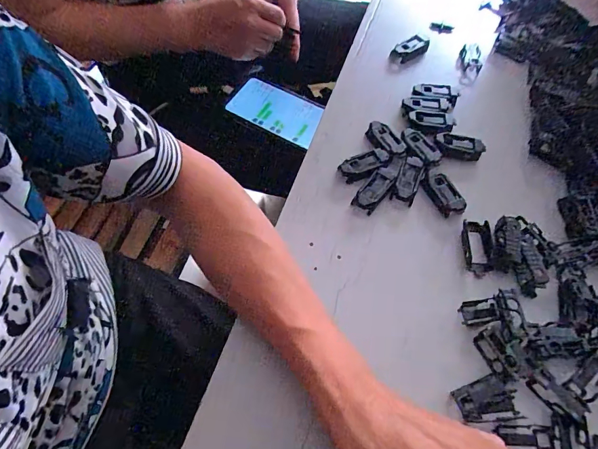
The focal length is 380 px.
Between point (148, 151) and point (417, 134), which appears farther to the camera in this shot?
point (417, 134)

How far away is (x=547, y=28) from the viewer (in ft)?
1.607

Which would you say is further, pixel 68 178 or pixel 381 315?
pixel 381 315

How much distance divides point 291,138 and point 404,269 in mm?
267

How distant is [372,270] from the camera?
1.094 feet

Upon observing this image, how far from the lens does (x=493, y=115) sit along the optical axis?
0.409m

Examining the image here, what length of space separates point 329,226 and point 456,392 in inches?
6.49

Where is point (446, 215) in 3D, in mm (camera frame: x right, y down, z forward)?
(137, -8, 356)

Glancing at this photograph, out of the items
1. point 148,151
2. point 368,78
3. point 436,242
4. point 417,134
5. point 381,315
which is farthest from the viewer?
point 368,78

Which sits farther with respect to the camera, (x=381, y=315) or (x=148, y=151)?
(x=381, y=315)

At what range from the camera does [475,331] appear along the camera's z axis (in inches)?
12.09

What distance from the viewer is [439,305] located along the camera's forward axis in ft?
1.049

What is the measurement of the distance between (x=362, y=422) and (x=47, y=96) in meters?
0.252

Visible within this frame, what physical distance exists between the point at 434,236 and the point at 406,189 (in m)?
0.051

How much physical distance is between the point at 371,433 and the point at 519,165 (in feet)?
0.988

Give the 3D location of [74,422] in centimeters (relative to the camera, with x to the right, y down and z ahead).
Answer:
(-19.4, 17.1, 33.2)

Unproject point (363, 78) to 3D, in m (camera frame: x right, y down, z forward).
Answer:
(0.080, -0.181, 0.475)

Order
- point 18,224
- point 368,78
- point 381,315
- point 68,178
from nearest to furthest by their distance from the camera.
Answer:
point 18,224 → point 68,178 → point 381,315 → point 368,78

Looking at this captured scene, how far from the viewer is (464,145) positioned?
1.278 feet

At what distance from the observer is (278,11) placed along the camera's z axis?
0.507 meters

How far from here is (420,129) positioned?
39.5 centimetres

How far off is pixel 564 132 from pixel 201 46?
466mm

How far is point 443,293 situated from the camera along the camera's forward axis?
324 mm
